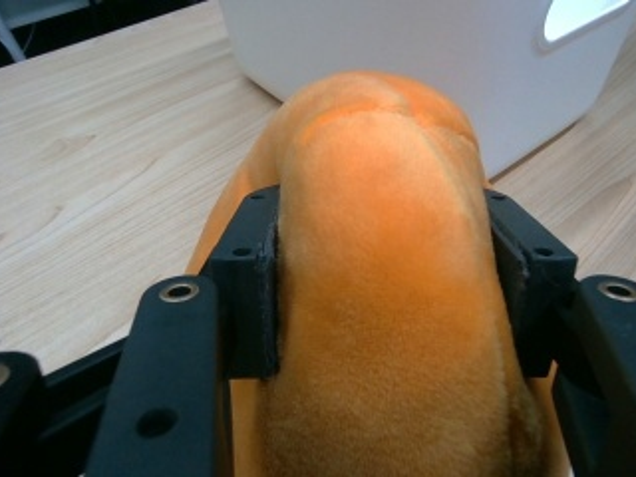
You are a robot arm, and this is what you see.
Is the distance from the camera to the spot at (291, 404) greater than the distance to the spot at (96, 24)? Write 1 for yes and 0 for no.
0
Estimate the distance that separates the spot at (603, 181) and the spot at (46, 84).
around 44.4 centimeters
Depth check: which is nearer the camera, the spot at (46, 84) or the spot at (561, 189)?
the spot at (561, 189)
